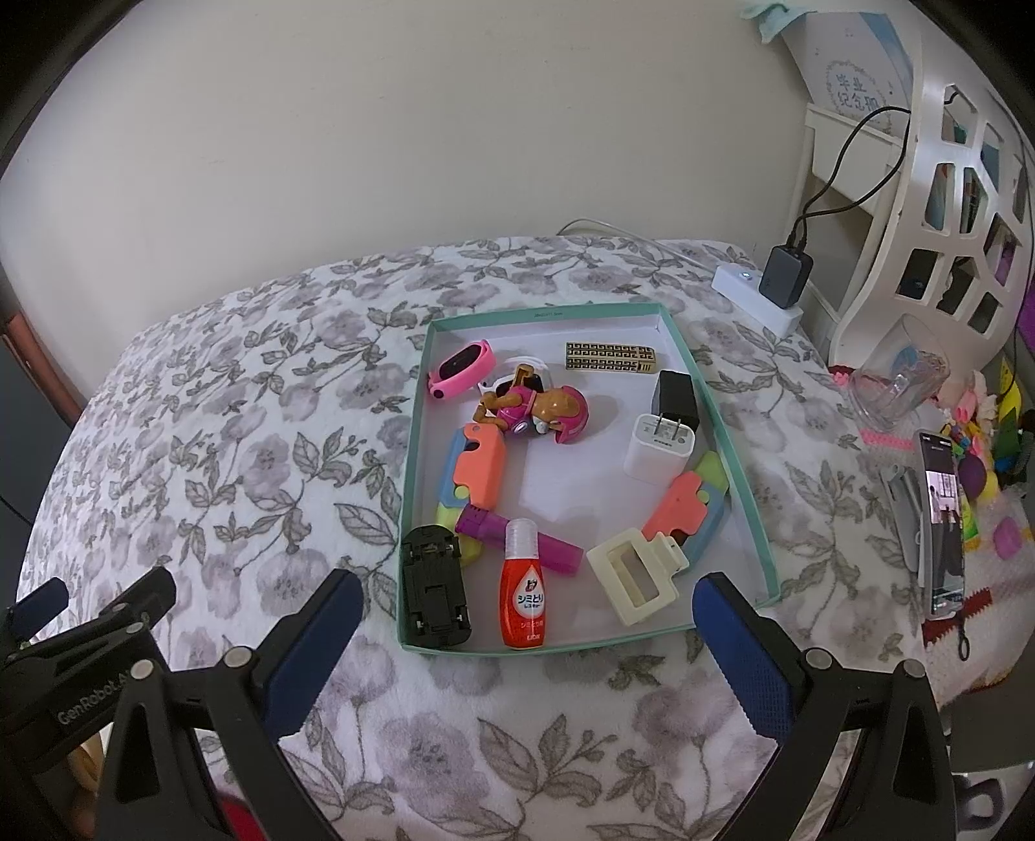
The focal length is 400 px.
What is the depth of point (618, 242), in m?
0.493
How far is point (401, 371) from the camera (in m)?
0.367
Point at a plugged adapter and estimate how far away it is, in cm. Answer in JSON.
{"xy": [788, 267], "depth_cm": 31.9}
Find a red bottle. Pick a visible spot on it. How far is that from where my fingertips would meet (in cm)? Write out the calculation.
Where the fingertips would meet: pixel (527, 565), depth ≈ 12.9 cm
Red bottle: pixel (522, 594), depth ≈ 21.2 cm
Forward = object depth - fingertip depth = 21.2 - 12.9 = 8.3 cm
Right of the fingertips ≈ -0.2 cm
Down from the fingertips ≈ 4.0 cm
Total distance = √(forward² + right² + down²) = √(8.3² + (-0.2)² + 4.0²) = 9.2 cm
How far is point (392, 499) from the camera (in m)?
0.288
